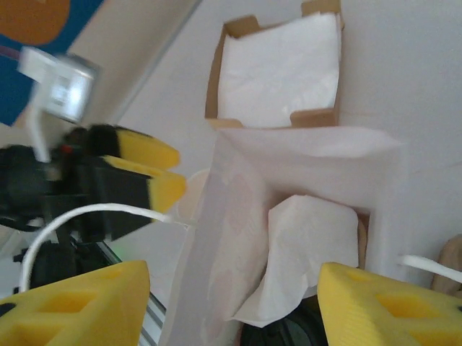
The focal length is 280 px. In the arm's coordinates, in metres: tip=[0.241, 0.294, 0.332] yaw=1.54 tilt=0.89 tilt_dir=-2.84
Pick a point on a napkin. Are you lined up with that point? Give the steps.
Napkin: at (310, 246)
Where the gripper would land if it went straight down: (309, 277)
Error right in the image ~ 0.002 m
Error up in the image ~ 0.028 m
Image right, in the arm's axes = (cos(yaw), sin(yaw)) = (cos(1.54), sin(1.54)) = (0.031, 1.000)
Image up, in the arm's axes = (-sin(yaw), cos(yaw)) = (-1.000, 0.031)
Move = error right * image right + error up * image up = 0.002 * (0.031, 1.000) + 0.028 * (-1.000, 0.031) = (-0.028, 0.003) m
New position = tip + move = (0.241, 0.294) + (-0.028, 0.003) = (0.213, 0.297) m
Distance to move = sqrt((-0.028)**2 + 0.003**2) = 0.028 m
Lined up (within 0.02 m)? 0.028 >= 0.02, so no
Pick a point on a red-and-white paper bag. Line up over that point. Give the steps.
Red-and-white paper bag: at (231, 209)
Where the gripper would land if it went straight down: (309, 277)
Error right in the image ~ -0.050 m
Error up in the image ~ 0.052 m
Image right, in the arm's axes = (cos(yaw), sin(yaw)) = (cos(1.54), sin(1.54)) = (0.031, 1.000)
Image up, in the arm's axes = (-sin(yaw), cos(yaw)) = (-1.000, 0.031)
Move = error right * image right + error up * image up = -0.050 * (0.031, 1.000) + 0.052 * (-1.000, 0.031) = (-0.054, -0.048) m
New position = tip + move = (0.241, 0.294) + (-0.054, -0.048) = (0.187, 0.246) m
Distance to move = sqrt((-0.054)**2 + (-0.048)**2) = 0.072 m
Lined up before moving (within 0.02 m)? 0.072 >= 0.02, so no
